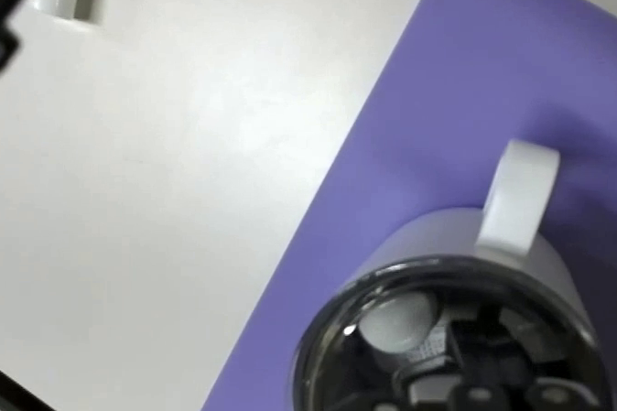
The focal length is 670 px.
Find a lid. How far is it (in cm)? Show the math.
Pixel: (401, 324)
Endpoints: (300, 343), (589, 329)
Size in the image = √((589 - 300)² + (343 - 329)²) = 289 px
Real size ≈ 7.5 cm
Distance from the camera = focal length · real size / size in the image = 670 · 7.5 / 289 = 17.4 cm
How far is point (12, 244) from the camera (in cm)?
30.7
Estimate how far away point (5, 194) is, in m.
0.300
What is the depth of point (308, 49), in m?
0.256
